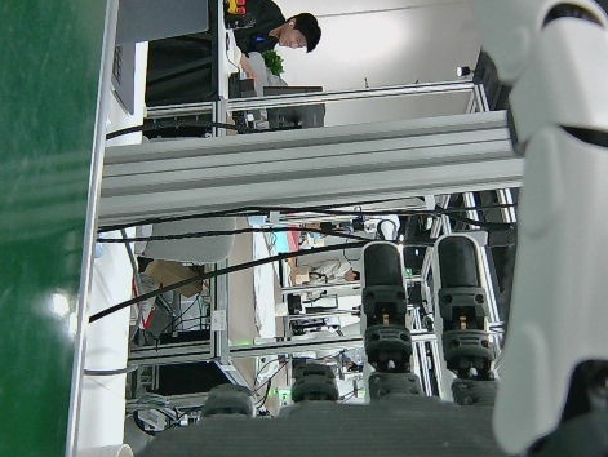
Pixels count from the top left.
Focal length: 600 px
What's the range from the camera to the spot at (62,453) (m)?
0.267 metres.
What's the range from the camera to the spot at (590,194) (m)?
0.074 metres.
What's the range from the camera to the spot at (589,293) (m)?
0.070 metres.
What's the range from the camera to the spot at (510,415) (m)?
0.076 metres.
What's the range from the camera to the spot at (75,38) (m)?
0.330 metres.
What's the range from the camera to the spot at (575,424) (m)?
0.067 metres.
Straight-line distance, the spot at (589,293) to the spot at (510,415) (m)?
0.019 metres.
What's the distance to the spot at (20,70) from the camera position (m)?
0.263 metres.
